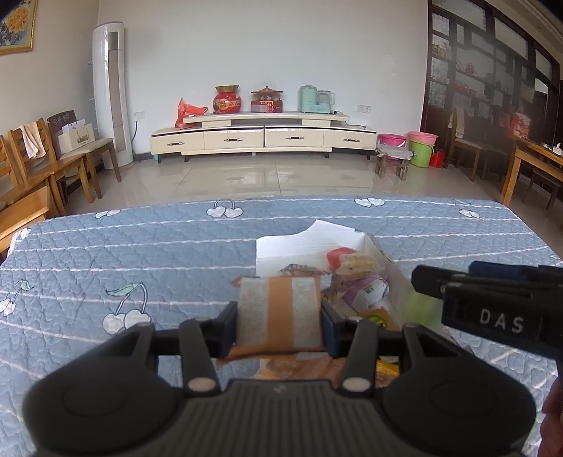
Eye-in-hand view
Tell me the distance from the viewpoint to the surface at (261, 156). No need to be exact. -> Depth: 261 cm.
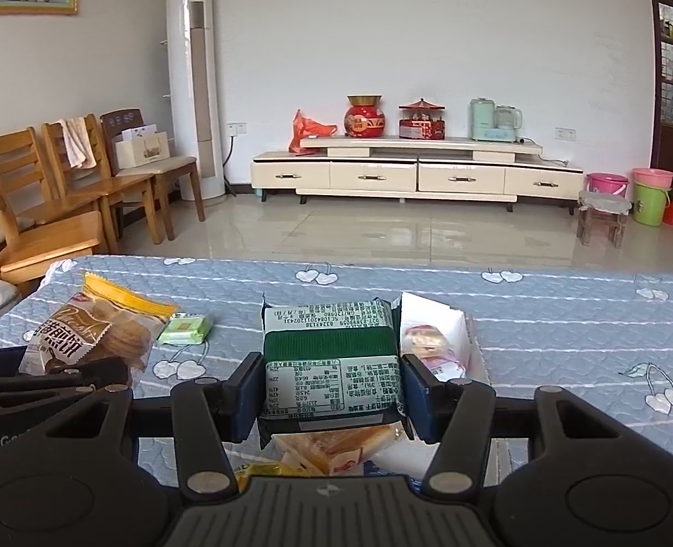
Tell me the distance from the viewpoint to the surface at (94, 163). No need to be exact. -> Depth: 206 cm.
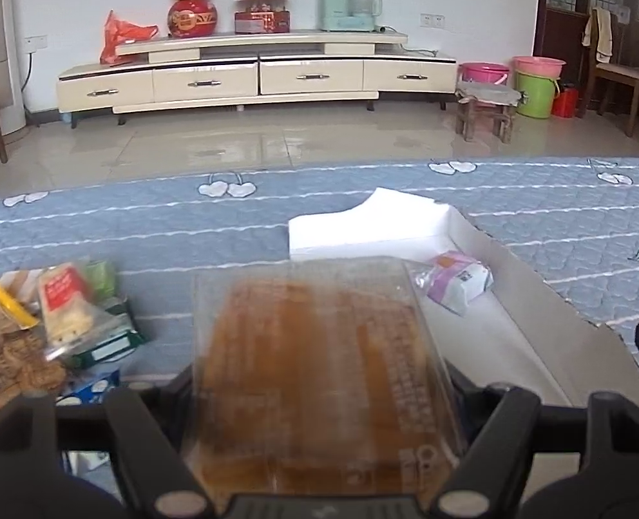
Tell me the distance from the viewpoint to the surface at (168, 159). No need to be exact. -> Depth: 209 cm.
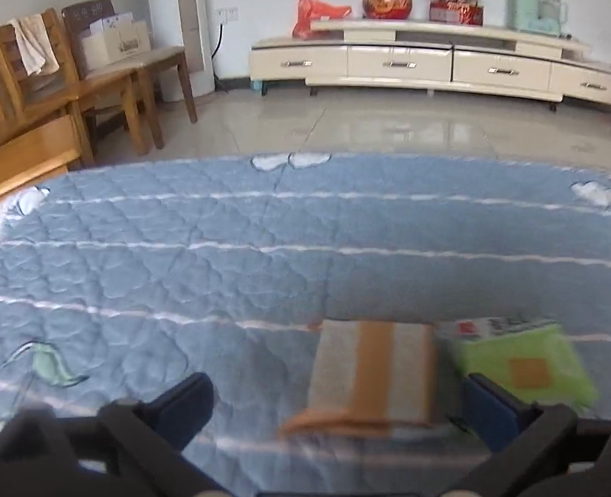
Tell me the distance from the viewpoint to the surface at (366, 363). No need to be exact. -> Depth: 18 cm.
